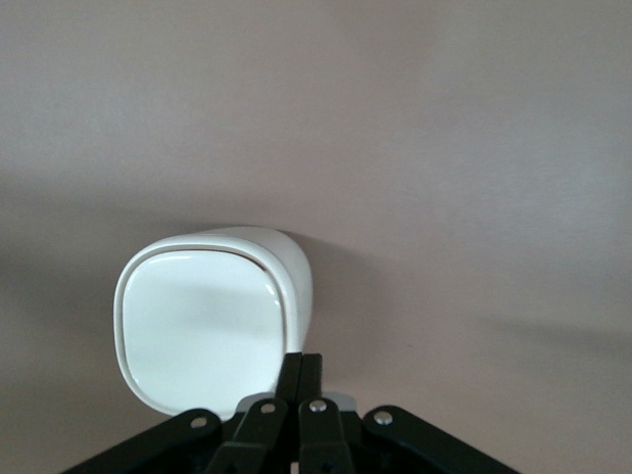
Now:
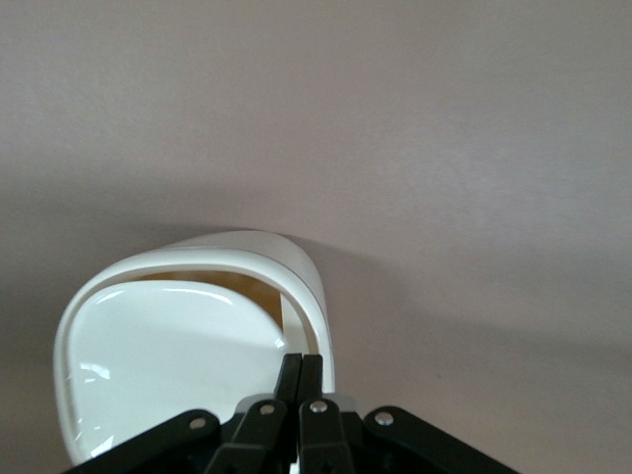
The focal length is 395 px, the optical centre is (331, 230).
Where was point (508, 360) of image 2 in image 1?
[471, 335]
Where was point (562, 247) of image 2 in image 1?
[514, 239]
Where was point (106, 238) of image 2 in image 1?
[146, 232]
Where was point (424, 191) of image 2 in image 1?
[394, 193]
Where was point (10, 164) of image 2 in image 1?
[78, 176]
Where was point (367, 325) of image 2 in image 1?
[350, 303]
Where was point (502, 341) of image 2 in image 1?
[465, 319]
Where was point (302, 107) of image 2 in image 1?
[295, 128]
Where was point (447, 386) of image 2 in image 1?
[419, 357]
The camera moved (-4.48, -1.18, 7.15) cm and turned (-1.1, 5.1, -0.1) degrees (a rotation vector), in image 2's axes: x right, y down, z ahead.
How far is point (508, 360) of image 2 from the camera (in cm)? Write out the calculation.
In image 1: (471, 335)
Lens distortion: small
With the camera's turn undone = (471, 335) rotated by (1.1, -5.1, 0.1) degrees = (432, 324)
Parallax in x = 432 - 508 = -76 px
Pixels from centre = 432 - 331 = 101 px
Depth = (focal length * move right - pixels from centre * move ahead) / parallax = (395 * (-4.48) - 101 * 7.15) / (-76) = (-1769.6 - 722.15) / (-76) = -2491.75 / (-76) = 32.8 cm
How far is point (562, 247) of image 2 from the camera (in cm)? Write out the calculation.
In image 1: (514, 239)
Lens distortion: small
With the camera's turn undone = (514, 239) rotated by (1.1, -5.1, 0.1) degrees = (473, 232)
Parallax in x = 473 - 562 = -89 px
Pixels from centre = 473 - 331 = 142 px
Depth = (focal length * move right - pixels from centre * move ahead) / parallax = (395 * (-4.48) - 142 * 7.15) / (-89) = (-1769.6 - 1015.3) / (-89) = -2784.9 / (-89) = 31.3 cm
